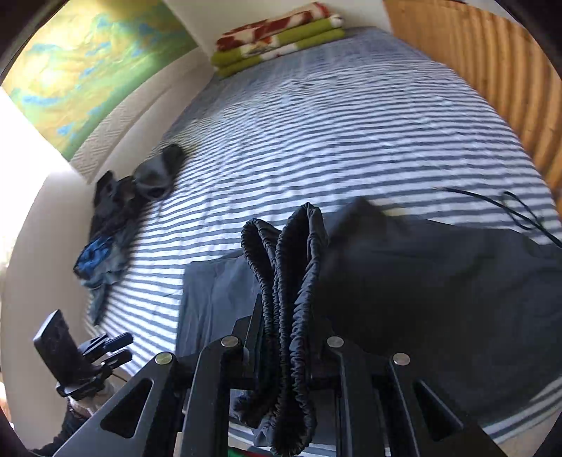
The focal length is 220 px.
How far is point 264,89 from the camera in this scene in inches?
22.09

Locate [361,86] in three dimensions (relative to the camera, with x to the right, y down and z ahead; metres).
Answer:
(0.174, -0.340, 0.356)

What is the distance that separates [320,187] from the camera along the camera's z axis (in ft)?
0.90

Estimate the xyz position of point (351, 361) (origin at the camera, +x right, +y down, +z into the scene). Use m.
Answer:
(0.025, 0.042, 0.065)

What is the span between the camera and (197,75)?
3.469 ft

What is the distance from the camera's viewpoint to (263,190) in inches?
12.55

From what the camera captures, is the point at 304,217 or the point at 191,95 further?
the point at 191,95

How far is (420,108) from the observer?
0.861 ft

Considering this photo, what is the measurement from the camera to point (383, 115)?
11.36 inches

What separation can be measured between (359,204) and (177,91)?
1.31m

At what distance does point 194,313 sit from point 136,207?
1.281ft

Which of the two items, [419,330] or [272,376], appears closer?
[272,376]

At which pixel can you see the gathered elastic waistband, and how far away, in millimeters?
(285,280), 101 millimeters

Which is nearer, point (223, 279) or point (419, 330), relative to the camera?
point (419, 330)

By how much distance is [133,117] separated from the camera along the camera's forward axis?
2.275 ft

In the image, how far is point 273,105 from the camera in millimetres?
451

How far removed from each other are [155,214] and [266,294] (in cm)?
47.6

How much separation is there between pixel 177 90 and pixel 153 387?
4.643 feet
